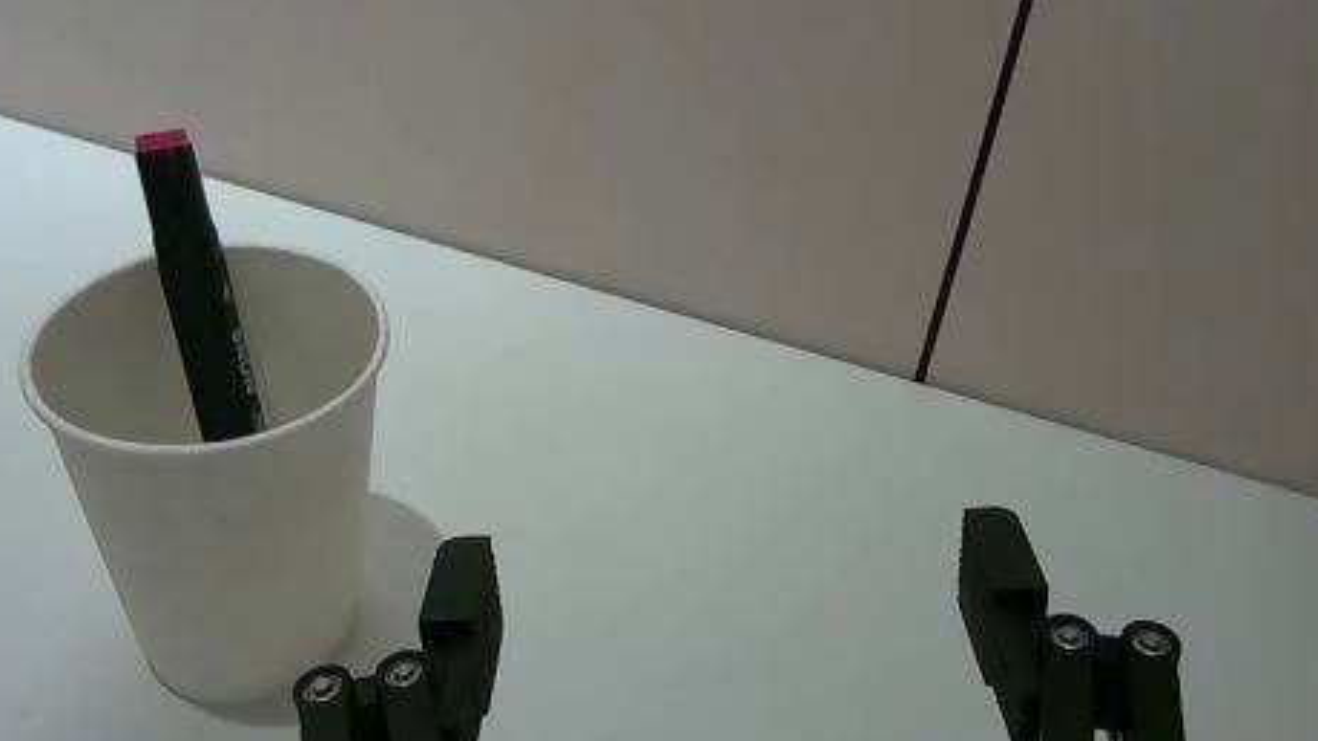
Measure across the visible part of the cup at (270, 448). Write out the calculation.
True span ≈ 7.5 cm
Edges: (92, 530), (372, 402)
Apparent span = √((372 − 92)² + (530 − 402)²) = 308 px
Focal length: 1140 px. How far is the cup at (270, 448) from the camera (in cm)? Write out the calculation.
Distance from the camera = focal length × true span / apparent span = 1140 × 7.5 / 308 = 27.8 cm
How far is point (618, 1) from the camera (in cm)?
45.6
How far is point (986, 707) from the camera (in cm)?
36.5
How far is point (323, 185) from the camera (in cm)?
55.1
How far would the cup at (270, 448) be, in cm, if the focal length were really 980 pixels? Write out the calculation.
Distance from the camera = focal length × true span / apparent span = 980 × 7.5 / 308 = 23.9 cm
